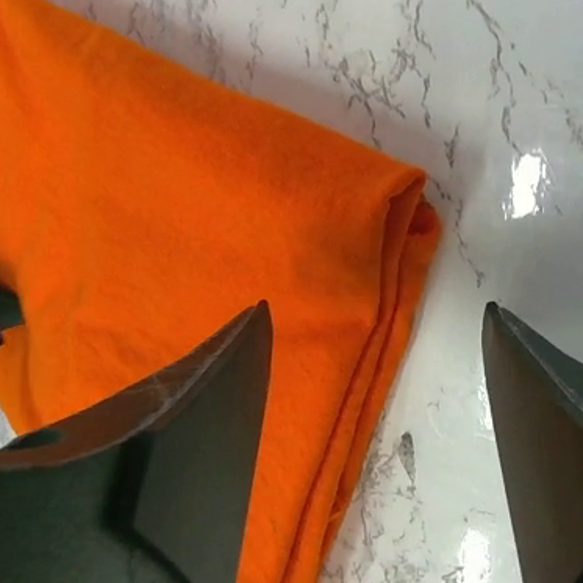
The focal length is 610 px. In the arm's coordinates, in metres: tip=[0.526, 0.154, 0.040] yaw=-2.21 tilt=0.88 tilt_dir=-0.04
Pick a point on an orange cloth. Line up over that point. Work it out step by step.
Orange cloth: at (144, 200)
Spot straight below the gripper: (417, 303)
Gap right in the image ≈ -0.089 m
Gap up in the image ≈ 0.025 m
Image right, in the arm's axes = (cos(yaw), sin(yaw)) = (cos(-2.21), sin(-2.21)) = (-0.597, -0.803)
Image up, in the arm's axes = (-sin(yaw), cos(yaw)) = (0.803, -0.597)
Move = gap right × image right + gap up × image up = -0.089 × (-0.597, -0.803) + 0.025 × (0.803, -0.597) = (0.073, 0.057) m
Goal = tip + move = (0.526, 0.154) + (0.073, 0.057) = (0.599, 0.211) m
Length of the move = √(0.073² + 0.057²) = 0.093 m
Lined up before moving (within 0.02 m)? 0.093 ≥ 0.02, so no
